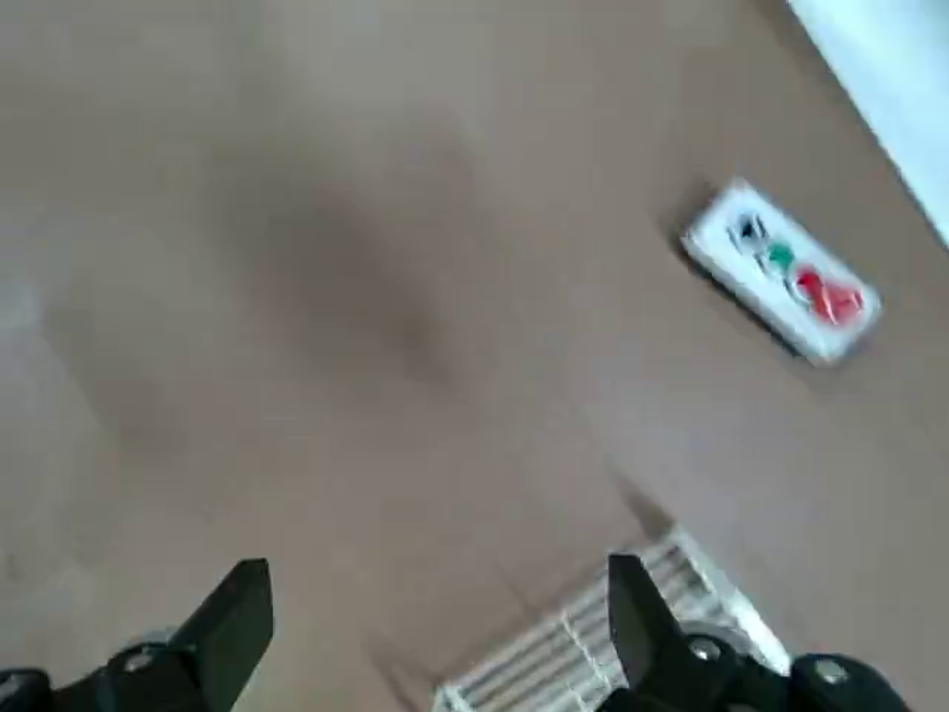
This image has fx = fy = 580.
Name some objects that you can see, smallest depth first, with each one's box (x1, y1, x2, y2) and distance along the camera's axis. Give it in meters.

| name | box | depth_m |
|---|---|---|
| white rectangular box | [682, 181, 881, 365] | 0.521 |
| white sheet | [789, 0, 949, 246] | 0.569 |
| white metal wire rack | [434, 528, 790, 712] | 0.600 |

